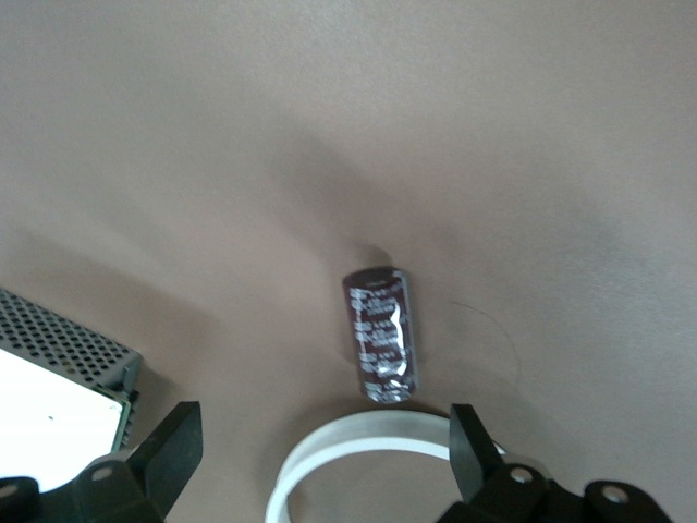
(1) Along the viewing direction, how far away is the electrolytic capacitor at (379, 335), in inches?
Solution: 7.7
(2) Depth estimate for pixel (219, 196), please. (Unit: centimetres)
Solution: 21.3
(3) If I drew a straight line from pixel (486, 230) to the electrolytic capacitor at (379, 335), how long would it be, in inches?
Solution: 2.8
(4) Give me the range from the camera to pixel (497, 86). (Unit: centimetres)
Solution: 18.0
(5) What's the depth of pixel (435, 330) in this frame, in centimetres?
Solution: 22.2
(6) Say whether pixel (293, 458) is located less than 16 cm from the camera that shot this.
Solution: no
